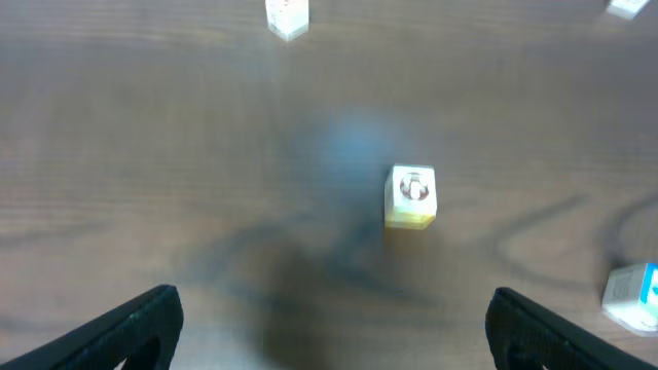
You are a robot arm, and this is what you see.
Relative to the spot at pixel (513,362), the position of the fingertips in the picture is higher.
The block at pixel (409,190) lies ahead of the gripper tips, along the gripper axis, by 5.2 in.
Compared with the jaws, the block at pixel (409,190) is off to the right.
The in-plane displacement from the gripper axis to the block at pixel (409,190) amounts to 2.1 in right and 1.2 in down.
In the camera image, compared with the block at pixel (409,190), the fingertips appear lower.
